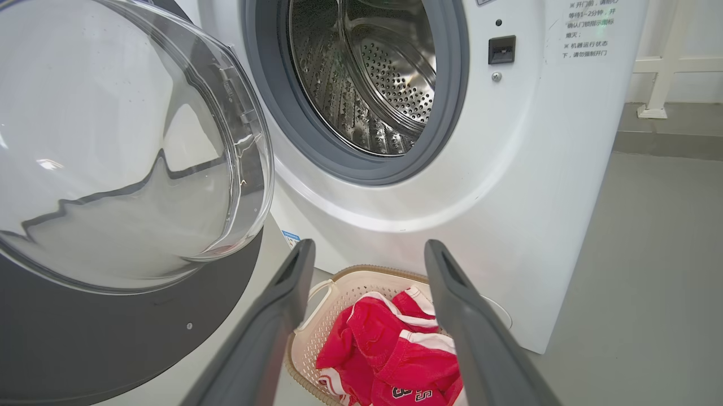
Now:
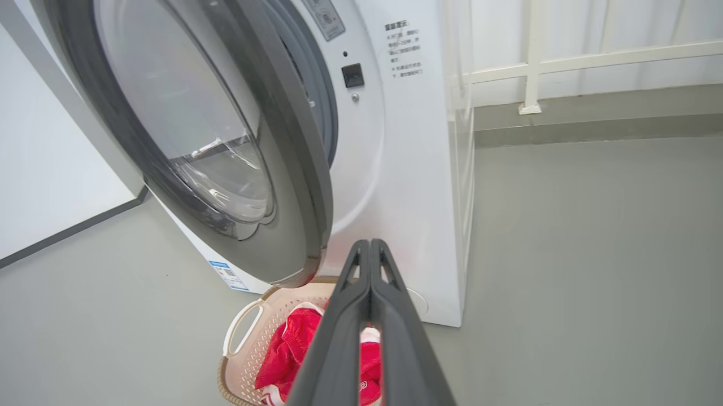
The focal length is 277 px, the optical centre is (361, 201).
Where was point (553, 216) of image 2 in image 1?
[670, 247]
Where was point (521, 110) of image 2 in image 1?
[641, 113]
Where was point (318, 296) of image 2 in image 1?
[387, 288]
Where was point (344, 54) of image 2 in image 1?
[498, 23]
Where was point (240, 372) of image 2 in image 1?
[304, 348]
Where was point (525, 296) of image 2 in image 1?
[626, 335]
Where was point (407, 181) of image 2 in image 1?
[537, 186]
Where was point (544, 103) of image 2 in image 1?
[670, 108]
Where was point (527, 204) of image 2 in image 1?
[638, 227]
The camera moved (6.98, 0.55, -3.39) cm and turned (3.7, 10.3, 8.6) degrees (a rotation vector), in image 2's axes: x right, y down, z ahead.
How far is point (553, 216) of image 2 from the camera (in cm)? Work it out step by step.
In image 1: (670, 247)
Lens distortion: too large to triangulate
Depth by eye ≈ 69.4 cm
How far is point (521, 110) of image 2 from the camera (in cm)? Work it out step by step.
In image 1: (641, 113)
Lens distortion: too large to triangulate
Depth by eye ≈ 102.9 cm
